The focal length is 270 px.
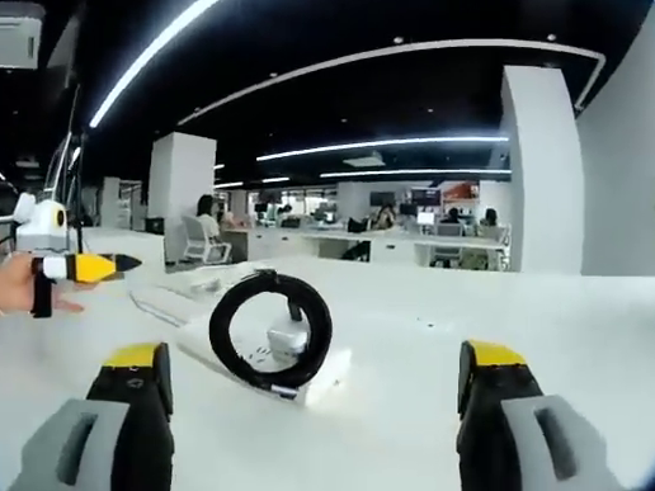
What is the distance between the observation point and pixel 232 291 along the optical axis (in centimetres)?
19.2

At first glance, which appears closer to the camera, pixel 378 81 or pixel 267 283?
pixel 267 283

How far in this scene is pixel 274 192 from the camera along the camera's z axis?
5186 millimetres

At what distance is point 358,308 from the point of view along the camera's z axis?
1.659 ft

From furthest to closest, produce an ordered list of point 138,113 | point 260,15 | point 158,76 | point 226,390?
point 138,113 → point 158,76 → point 260,15 → point 226,390

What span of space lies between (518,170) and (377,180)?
3331mm

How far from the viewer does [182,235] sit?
4.08 meters

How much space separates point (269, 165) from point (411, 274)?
483.0 cm

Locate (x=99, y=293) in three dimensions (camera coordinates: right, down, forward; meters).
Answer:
(-0.513, 0.120, 0.439)

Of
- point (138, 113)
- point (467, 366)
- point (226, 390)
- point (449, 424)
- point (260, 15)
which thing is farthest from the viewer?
point (138, 113)

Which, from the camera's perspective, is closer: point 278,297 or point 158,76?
point 278,297

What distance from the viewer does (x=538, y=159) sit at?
6.111 ft

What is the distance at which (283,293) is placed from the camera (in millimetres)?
212

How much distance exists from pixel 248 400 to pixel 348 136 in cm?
497.4

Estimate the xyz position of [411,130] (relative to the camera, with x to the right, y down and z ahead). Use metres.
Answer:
(1.457, -1.941, 4.107)

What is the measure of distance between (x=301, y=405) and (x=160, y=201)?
4895 mm

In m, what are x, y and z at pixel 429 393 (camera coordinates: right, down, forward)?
(0.106, 0.154, 0.232)

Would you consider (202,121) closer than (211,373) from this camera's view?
No

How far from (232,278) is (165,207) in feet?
14.22

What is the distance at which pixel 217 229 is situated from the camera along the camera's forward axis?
314.1 cm

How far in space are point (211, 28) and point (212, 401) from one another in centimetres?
306.6

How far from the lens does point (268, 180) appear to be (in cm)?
515.6

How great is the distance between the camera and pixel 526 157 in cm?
192.8
